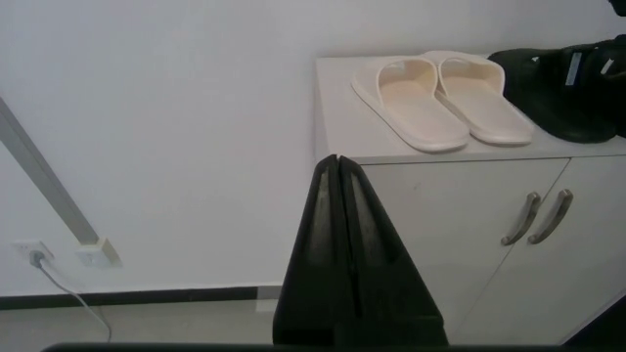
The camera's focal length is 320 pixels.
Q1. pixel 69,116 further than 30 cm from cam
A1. yes

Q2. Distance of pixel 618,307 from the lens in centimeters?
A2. about 48.6 cm

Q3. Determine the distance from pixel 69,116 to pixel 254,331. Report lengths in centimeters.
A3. about 61.3 cm

